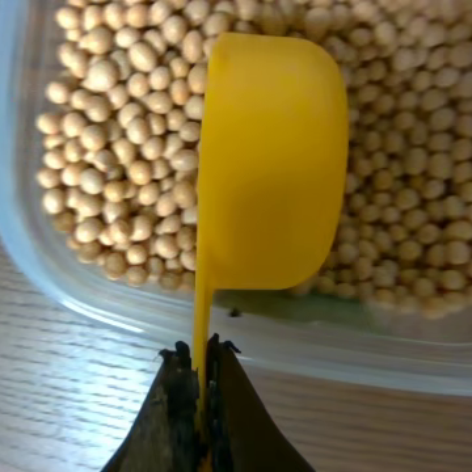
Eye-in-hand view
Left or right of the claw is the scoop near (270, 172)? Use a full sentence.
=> Compared with the jaws, the scoop near (270, 172) is off to the right.
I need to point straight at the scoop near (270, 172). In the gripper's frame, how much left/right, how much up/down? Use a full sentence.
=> The in-plane displacement from the gripper axis to the scoop near (270, 172) amounts to 0.7 in to the right and 1.7 in up.
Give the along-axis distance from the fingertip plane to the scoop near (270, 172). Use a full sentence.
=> Along where the gripper points, the separation between its tips and the scoop near (270, 172) is 0.8 in.
